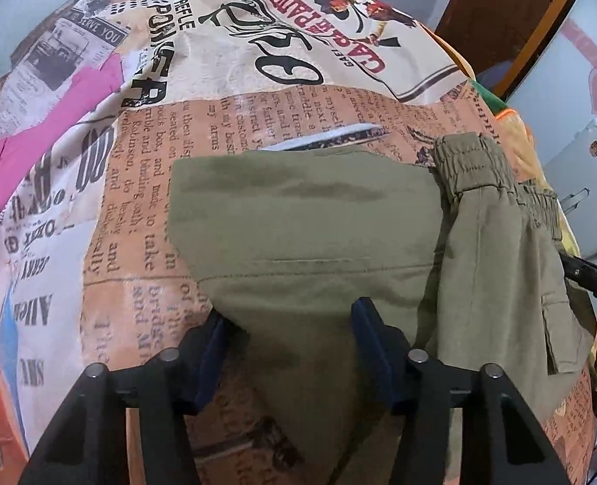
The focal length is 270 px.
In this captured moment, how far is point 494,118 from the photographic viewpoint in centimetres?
25.1

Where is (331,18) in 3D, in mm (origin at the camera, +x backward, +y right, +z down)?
(-279, 49, -318)

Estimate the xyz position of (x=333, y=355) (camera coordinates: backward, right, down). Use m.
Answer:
(-0.108, 0.015, 0.049)

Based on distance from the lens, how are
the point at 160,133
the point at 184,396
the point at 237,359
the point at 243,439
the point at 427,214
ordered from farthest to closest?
the point at 160,133 → the point at 427,214 → the point at 237,359 → the point at 243,439 → the point at 184,396

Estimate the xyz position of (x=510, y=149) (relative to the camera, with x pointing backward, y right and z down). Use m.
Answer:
(-0.241, 0.266, -0.114)

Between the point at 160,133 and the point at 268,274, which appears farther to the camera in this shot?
the point at 160,133

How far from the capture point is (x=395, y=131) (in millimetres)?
212

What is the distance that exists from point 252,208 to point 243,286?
0.04m

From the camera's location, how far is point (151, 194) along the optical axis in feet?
0.49

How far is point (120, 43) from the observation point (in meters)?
0.25

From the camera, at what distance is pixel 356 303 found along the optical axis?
114mm

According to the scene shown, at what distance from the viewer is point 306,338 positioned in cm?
11.0

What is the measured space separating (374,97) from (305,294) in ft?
0.69

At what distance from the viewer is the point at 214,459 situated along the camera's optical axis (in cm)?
7.8

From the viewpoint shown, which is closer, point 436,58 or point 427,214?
point 427,214

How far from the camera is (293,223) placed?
0.433 ft

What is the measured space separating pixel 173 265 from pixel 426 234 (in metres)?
0.14

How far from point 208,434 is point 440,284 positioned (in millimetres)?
131

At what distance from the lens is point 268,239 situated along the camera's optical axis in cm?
12.6

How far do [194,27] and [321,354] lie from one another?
1.384 feet

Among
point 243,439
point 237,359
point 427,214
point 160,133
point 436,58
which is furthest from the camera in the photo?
point 436,58

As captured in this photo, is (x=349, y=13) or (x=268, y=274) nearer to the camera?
(x=268, y=274)

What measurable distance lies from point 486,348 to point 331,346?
0.08 metres
